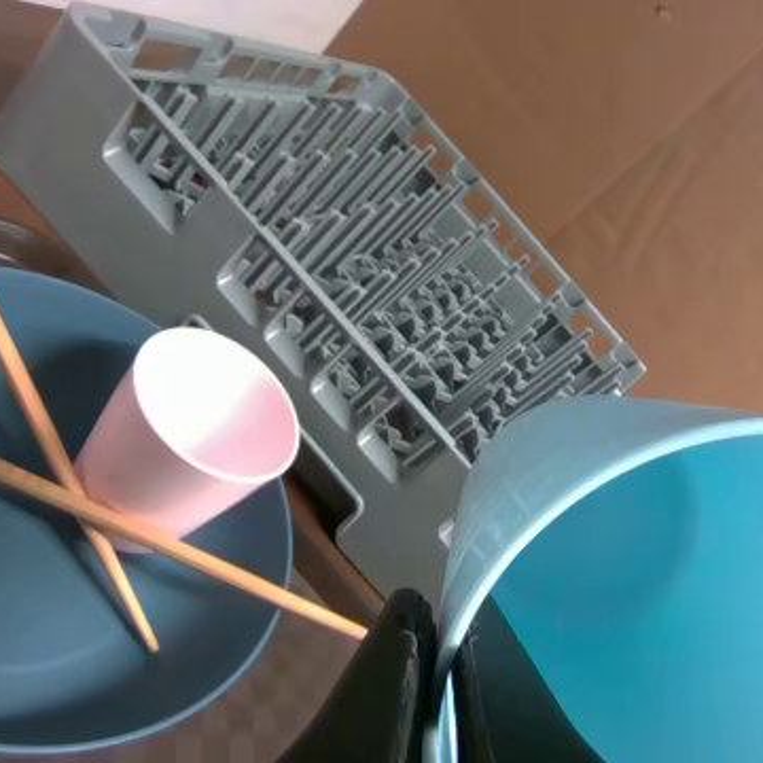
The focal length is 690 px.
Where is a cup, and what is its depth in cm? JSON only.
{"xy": [149, 480], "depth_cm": 26.2}
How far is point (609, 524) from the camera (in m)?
0.151
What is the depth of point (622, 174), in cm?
91.1
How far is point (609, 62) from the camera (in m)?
0.869
